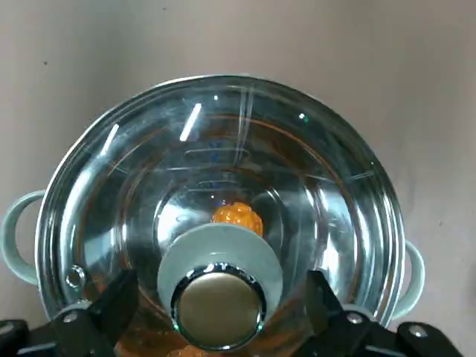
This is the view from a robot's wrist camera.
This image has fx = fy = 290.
Q1. How big is the gap between the gripper tips and the lid at pixel <194, 146> in inches? Number only.
A1. 4.1

